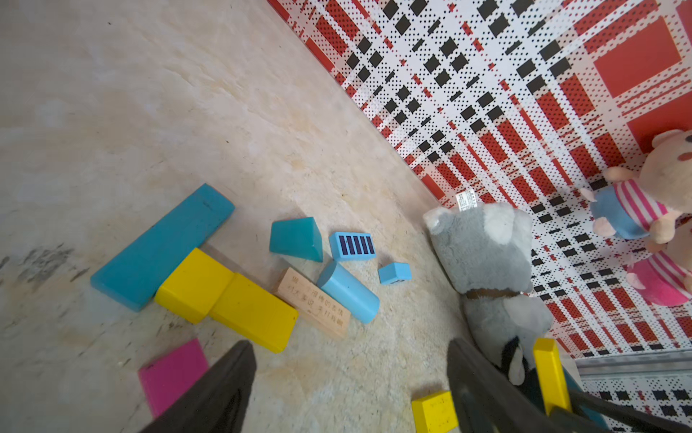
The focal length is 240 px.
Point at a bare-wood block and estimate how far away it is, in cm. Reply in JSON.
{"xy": [325, 313], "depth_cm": 21.6}
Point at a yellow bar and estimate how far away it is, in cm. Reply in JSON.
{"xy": [549, 366], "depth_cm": 21.2}
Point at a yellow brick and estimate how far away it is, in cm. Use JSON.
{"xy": [433, 408], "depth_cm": 25.0}
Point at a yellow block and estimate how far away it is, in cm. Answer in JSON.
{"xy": [188, 293], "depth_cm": 14.5}
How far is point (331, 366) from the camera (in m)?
0.21
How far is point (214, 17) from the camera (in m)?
0.31
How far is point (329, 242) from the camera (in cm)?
27.2
